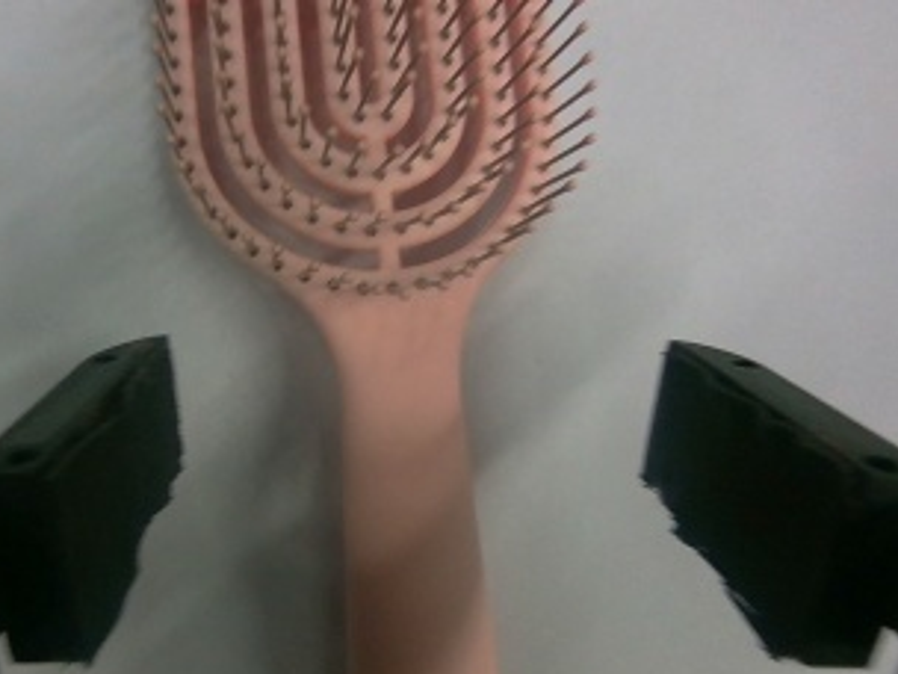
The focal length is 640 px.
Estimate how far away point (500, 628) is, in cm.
13.3
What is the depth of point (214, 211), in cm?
11.0
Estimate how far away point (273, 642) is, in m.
0.129
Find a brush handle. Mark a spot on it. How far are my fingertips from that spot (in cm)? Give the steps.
Where the fingertips would meet: pixel (409, 397), depth ≈ 11.4 cm
Brush handle: pixel (409, 489), depth ≈ 10.4 cm
Ahead = object depth − fingertip depth = 10.4 − 11.4 = -1.0 cm
Right of the fingertips ≈ -0.1 cm
Down from the fingertips ≈ 1.4 cm
Distance = √(ahead² + right² + down²) = √((-1.0)² + (-0.1)² + 1.4²) = 1.7 cm
